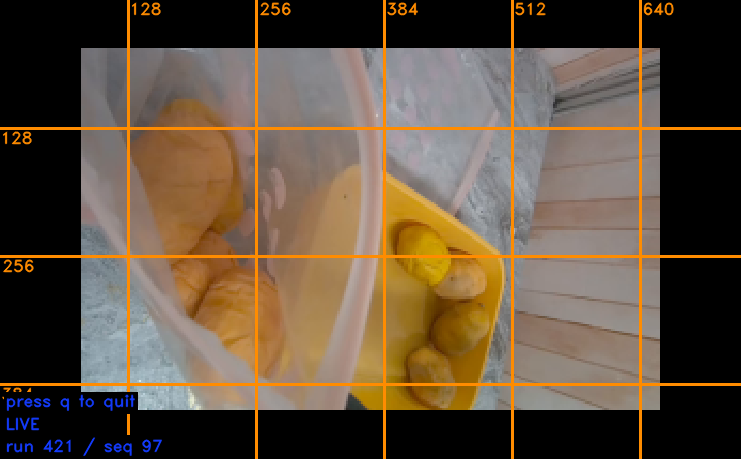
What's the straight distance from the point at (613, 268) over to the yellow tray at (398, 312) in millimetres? I get 472 millimetres.
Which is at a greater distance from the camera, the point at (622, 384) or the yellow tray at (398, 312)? The point at (622, 384) is the more distant one.
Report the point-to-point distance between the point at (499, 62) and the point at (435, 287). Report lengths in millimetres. I get 375 millimetres.
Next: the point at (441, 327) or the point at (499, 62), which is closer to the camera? That's the point at (441, 327).
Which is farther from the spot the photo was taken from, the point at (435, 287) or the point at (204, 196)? Looks like the point at (435, 287).
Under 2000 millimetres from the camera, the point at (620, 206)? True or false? true
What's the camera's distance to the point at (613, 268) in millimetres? The camera is 669 millimetres from the point at (613, 268).
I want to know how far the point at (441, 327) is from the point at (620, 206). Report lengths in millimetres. About 458 millimetres.
